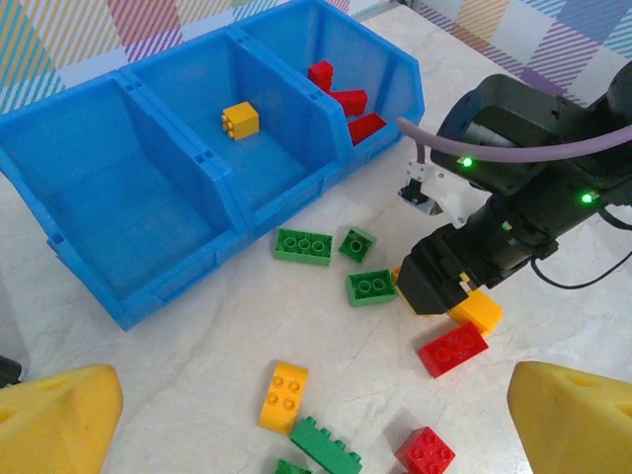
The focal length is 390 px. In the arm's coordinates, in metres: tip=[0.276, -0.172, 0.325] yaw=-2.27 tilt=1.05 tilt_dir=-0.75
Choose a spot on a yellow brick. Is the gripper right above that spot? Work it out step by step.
Yellow brick: at (281, 404)
Spot straight below the gripper: (284, 468)
Offset right in the image ≈ -0.004 m
Offset up in the image ≈ 0.050 m
Image right, in the arm's axes = (cos(yaw), sin(yaw)) = (cos(-2.27), sin(-2.27)) = (-0.644, -0.765)
Image up, in the arm's axes = (-sin(yaw), cos(yaw)) = (0.765, -0.644)
Move = offset right × image right + offset up × image up = -0.004 × (-0.644, -0.765) + 0.050 × (0.765, -0.644) = (0.041, -0.029) m
New position = tip + move = (0.276, -0.172) + (0.041, -0.029) = (0.317, -0.201) m
Distance to move = √(0.041² + (-0.029)²) = 0.050 m
Lined up (within 0.02 m)? 0.050 ≥ 0.02, so no
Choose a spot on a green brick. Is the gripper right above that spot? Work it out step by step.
Green brick: at (303, 247)
Spot straight below the gripper: (284, 468)
Offset right in the image ≈ 0.015 m
Offset up in the image ≈ 0.222 m
Image right, in the arm's axes = (cos(yaw), sin(yaw)) = (cos(-2.27), sin(-2.27)) = (-0.644, -0.765)
Image up, in the arm's axes = (-sin(yaw), cos(yaw)) = (0.765, -0.644)
Move = offset right × image right + offset up × image up = 0.015 × (-0.644, -0.765) + 0.222 × (0.765, -0.644) = (0.160, -0.154) m
New position = tip + move = (0.276, -0.172) + (0.160, -0.154) = (0.436, -0.326) m
Distance to move = √(0.160² + (-0.154)²) = 0.222 m
Lined up (within 0.02 m)? 0.222 ≥ 0.02, so no
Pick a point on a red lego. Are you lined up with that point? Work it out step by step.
Red lego: at (461, 343)
Spot straight below the gripper: (284, 468)
Offset right in the image ≈ 0.177 m
Offset up in the image ≈ 0.108 m
Image right, in the arm's axes = (cos(yaw), sin(yaw)) = (cos(-2.27), sin(-2.27)) = (-0.644, -0.765)
Image up, in the arm's axes = (-sin(yaw), cos(yaw)) = (0.765, -0.644)
Move = offset right × image right + offset up × image up = 0.177 × (-0.644, -0.765) + 0.108 × (0.765, -0.644) = (-0.031, -0.205) m
New position = tip + move = (0.276, -0.172) + (-0.031, -0.205) = (0.245, -0.377) m
Distance to move = √((-0.031)² + (-0.205)²) = 0.207 m
Lined up (within 0.02 m)? 0.207 ≥ 0.02, so no
